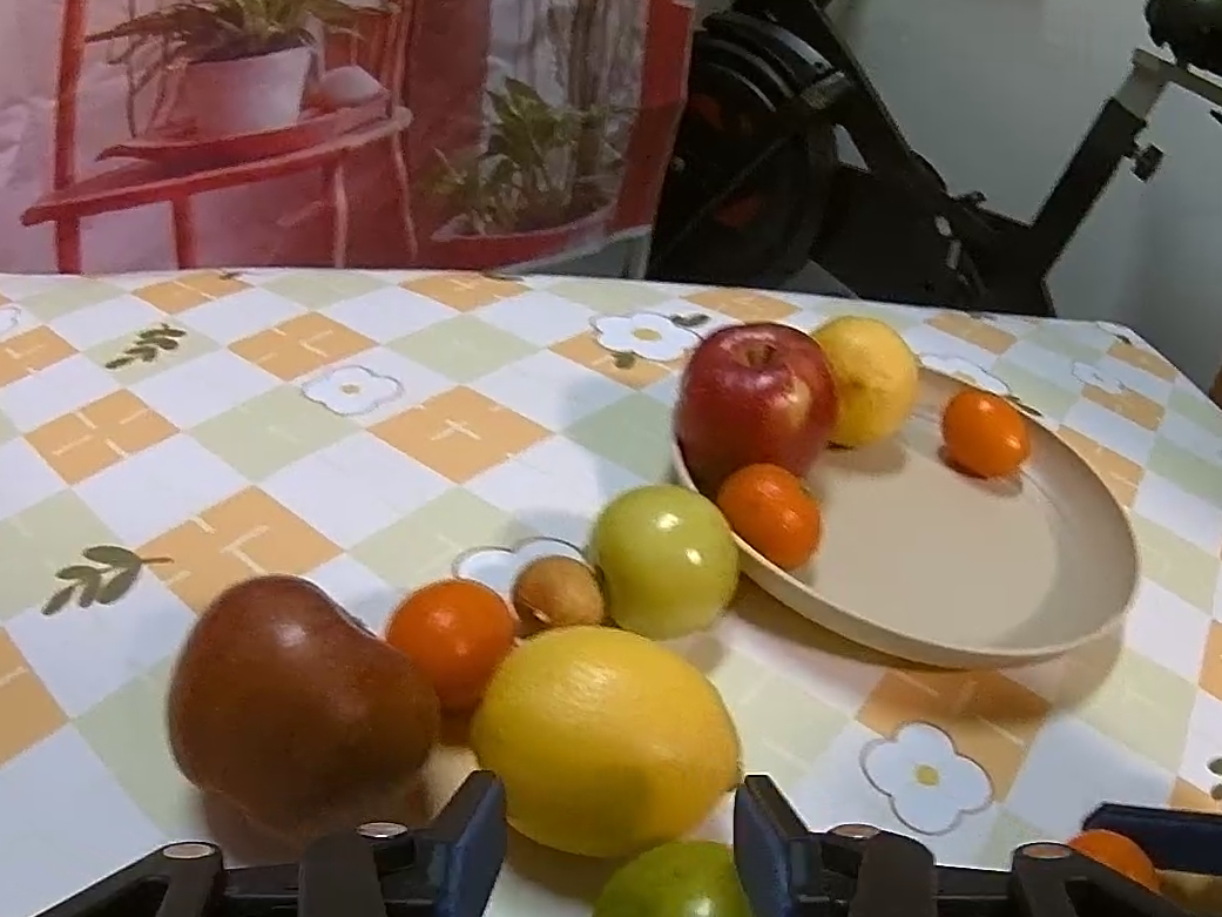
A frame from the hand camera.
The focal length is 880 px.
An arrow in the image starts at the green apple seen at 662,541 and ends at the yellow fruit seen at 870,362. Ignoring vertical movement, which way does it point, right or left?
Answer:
Right.
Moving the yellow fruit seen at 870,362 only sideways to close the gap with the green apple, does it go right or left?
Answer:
Left.
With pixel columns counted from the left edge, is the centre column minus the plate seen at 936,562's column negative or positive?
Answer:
Negative.
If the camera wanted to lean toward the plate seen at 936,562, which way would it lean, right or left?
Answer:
Right.
